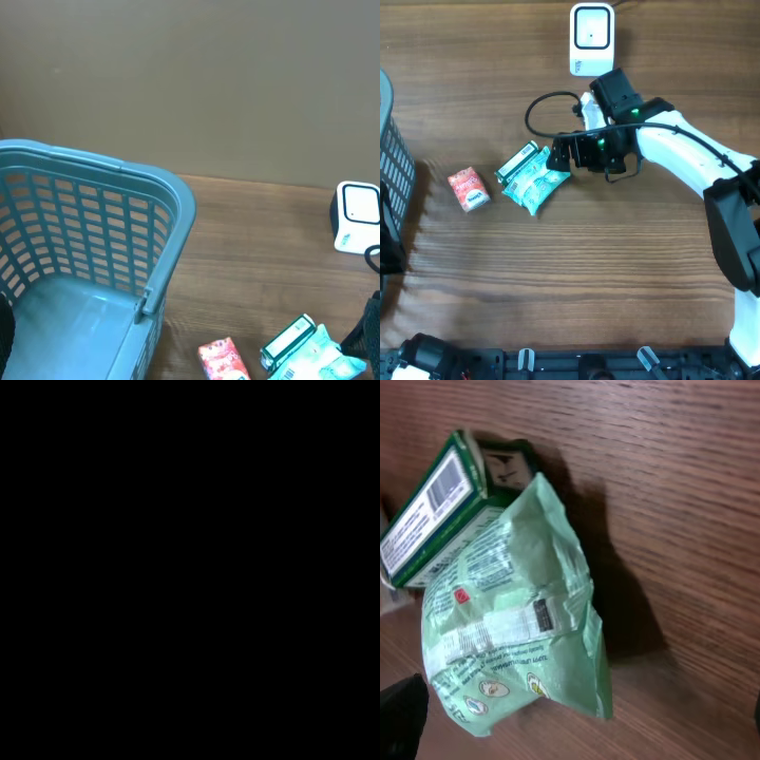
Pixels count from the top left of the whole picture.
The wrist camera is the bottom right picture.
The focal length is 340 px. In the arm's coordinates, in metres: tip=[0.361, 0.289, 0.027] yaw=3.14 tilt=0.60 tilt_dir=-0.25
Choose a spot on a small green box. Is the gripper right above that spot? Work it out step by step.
Small green box: pixel (431, 513)
Spot straight below the gripper: (650, 639)
Gap right in the picture ≈ -0.080 m
Gap up in the picture ≈ 0.043 m
Picture right, in the arm's axes = (cos(yaw), sin(yaw)) = (cos(3.14), sin(3.14)) = (-1.000, 0.002)
Picture up, in the arm's axes = (-sin(yaw), cos(yaw)) = (-0.002, -1.000)
Move = gap right * picture right + gap up * picture up = -0.080 * (-1.000, 0.002) + 0.043 * (-0.002, -1.000) = (0.080, -0.043) m
Goal = tip + move = (0.361, 0.289) + (0.080, -0.043) = (0.441, 0.246) m
Distance to move = sqrt(0.080^2 + (-0.043)^2) = 0.091 m
Lined up (within 0.02 m)? 0.091 >= 0.02, so no
